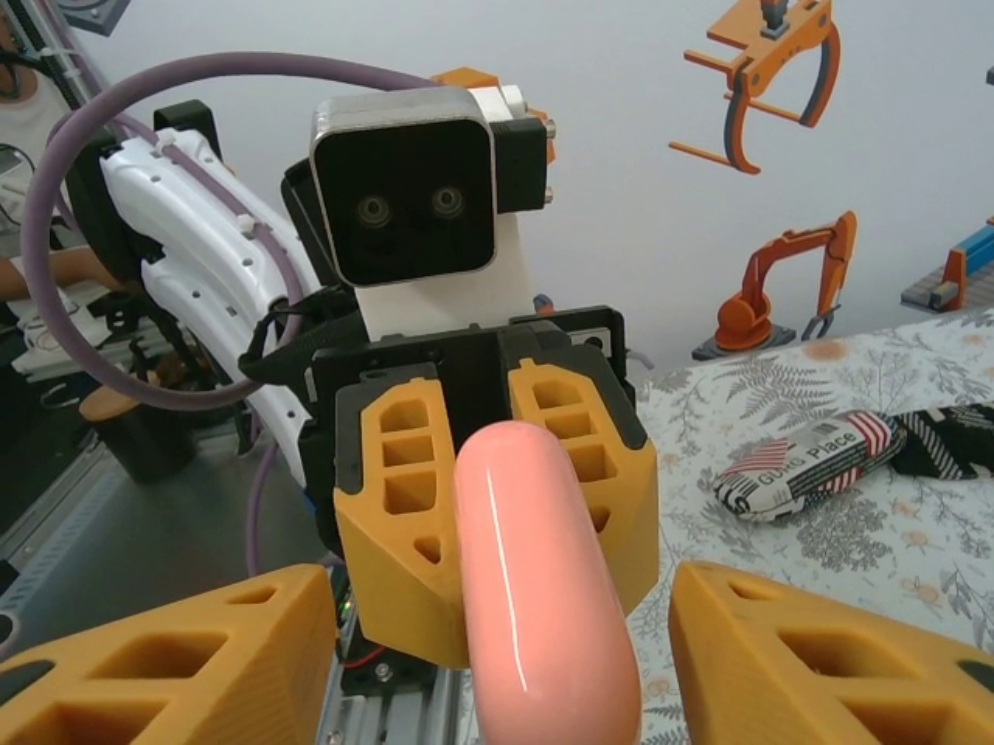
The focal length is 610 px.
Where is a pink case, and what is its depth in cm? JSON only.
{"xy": [553, 666], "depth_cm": 7.4}
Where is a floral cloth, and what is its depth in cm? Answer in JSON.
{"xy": [898, 547], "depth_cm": 43.2}
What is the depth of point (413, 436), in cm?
13.5
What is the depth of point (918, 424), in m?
0.52
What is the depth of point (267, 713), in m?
0.07
